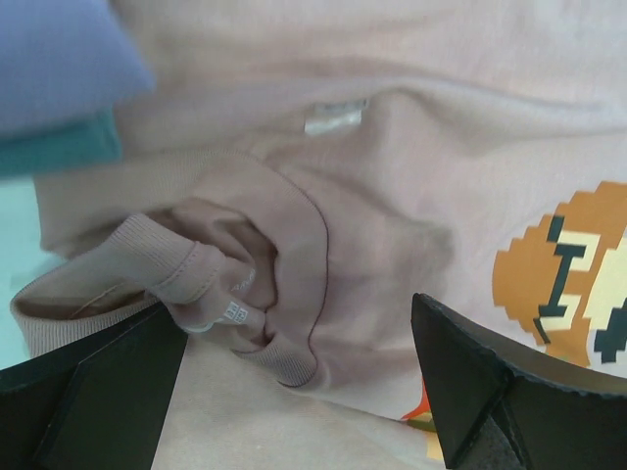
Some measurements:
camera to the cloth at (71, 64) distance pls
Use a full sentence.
The z-distance from the camera to the cloth at (71, 64) is 67 mm.

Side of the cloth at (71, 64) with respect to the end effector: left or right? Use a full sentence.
The side of the gripper that the cloth at (71, 64) is on is the left.

